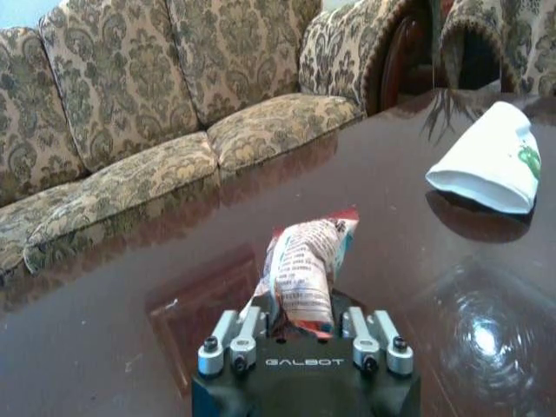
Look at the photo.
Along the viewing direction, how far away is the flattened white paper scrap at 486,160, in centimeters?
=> Its depth is about 27 cm.
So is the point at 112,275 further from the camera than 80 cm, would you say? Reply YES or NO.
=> NO
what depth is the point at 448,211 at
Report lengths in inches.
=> I'd say 11 in.
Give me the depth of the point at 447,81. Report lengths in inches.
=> The depth is 38 in.
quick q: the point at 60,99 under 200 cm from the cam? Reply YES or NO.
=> YES
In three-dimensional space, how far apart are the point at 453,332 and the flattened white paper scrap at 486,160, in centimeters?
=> My estimate is 16 cm.
